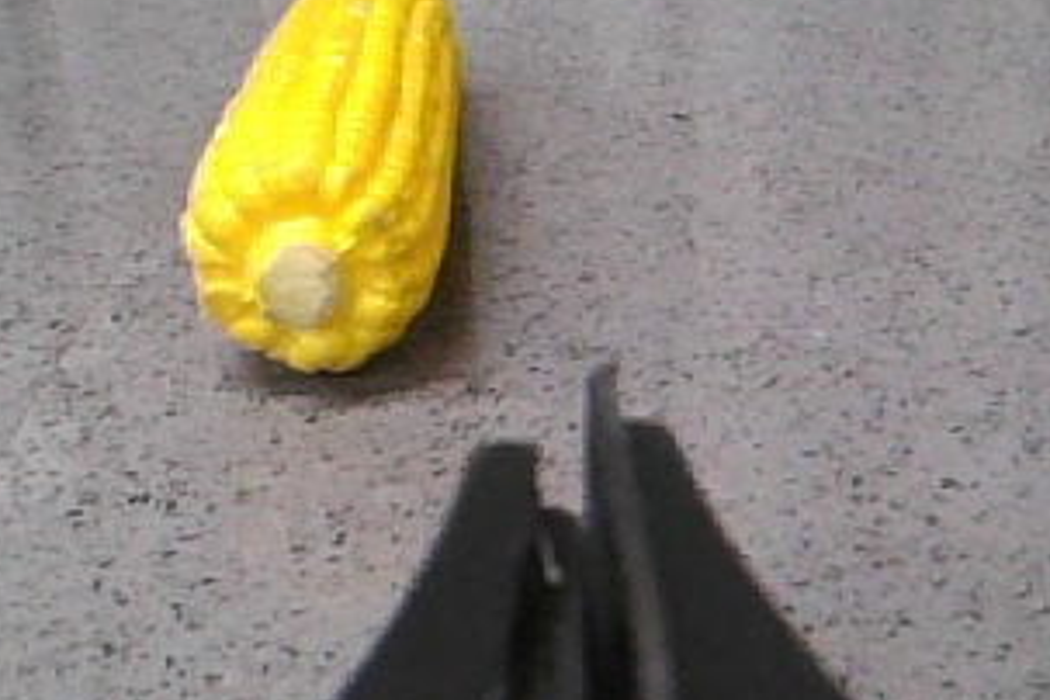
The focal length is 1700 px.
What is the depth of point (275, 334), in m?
0.313
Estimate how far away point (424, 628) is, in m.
0.088
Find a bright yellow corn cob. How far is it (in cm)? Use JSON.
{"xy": [320, 206], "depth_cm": 30.7}
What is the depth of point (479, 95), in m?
0.459
